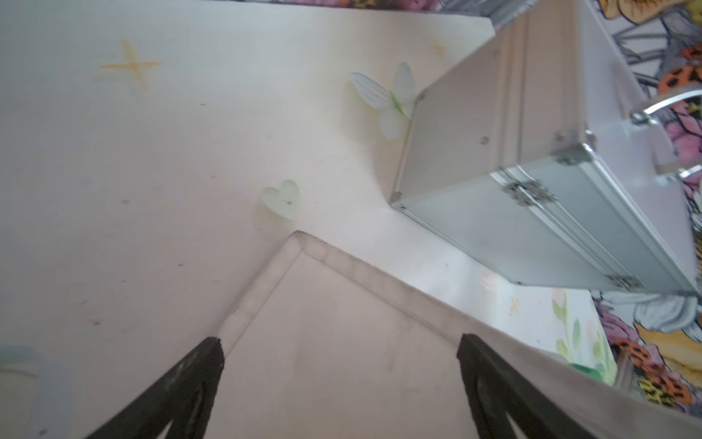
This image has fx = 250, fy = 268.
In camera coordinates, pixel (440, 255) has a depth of 12 inches.
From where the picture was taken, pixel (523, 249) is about 10 inches away.
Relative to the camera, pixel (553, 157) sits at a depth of 6 inches.
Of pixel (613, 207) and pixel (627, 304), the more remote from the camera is pixel (627, 304).
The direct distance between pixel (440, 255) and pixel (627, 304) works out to 23 inches.
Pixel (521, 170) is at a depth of 7 inches.
